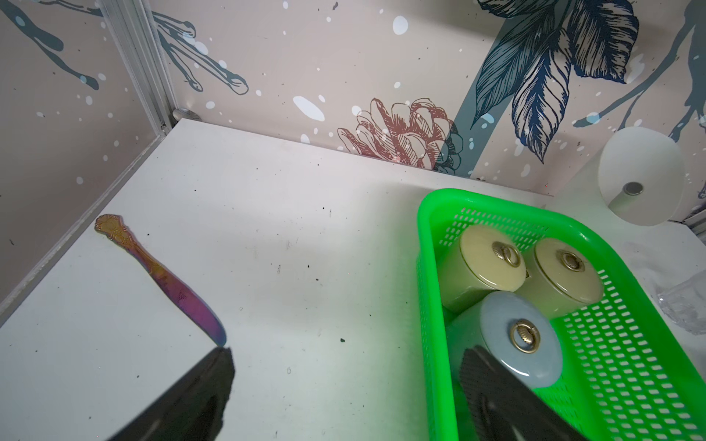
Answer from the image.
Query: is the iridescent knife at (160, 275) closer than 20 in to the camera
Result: Yes.
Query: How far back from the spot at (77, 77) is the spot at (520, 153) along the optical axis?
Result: About 7.3 in.
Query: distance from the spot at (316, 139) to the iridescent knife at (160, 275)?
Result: 13.5 in or so.
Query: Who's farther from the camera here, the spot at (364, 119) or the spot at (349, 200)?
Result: The spot at (364, 119) is further away.
